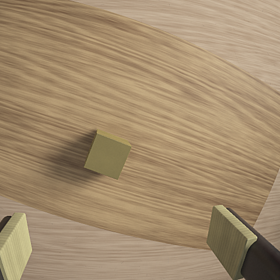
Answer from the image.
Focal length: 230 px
The camera's distance to the cube located at 107,154 comes out to 231 millimetres.
The camera's distance to the point at 55,120 comes out to 253 millimetres.
The camera's distance to the point at 129,35 comes out to 252 millimetres.
The camera's distance to the point at 71,277 comes out to 294 millimetres.
The camera's distance to the point at 205,181 comes out to 300 millimetres.
The camera's distance to the point at 165,52 comes out to 263 millimetres.
